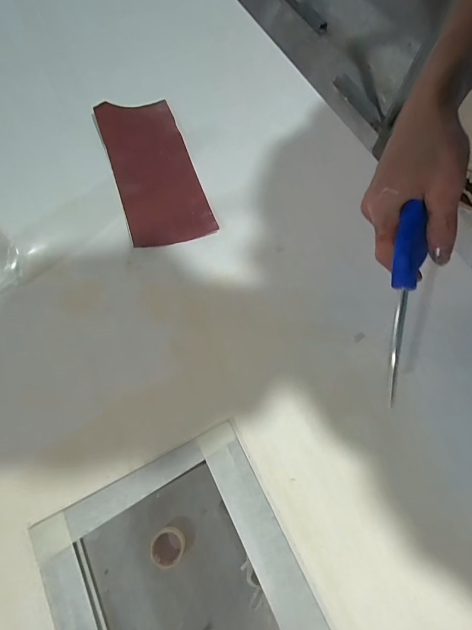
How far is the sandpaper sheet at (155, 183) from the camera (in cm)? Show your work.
Opposite edges: (138, 106), (178, 243)
True size: about 17.8 cm
Size in pixels = sqrt((178 - 138)^2 + (243 - 106)^2) = 143 px
Focal length: about 340 px
Distance from the camera = focal length * true size / size in pixels = 340 * 17.8 / 143 = 42.3 cm
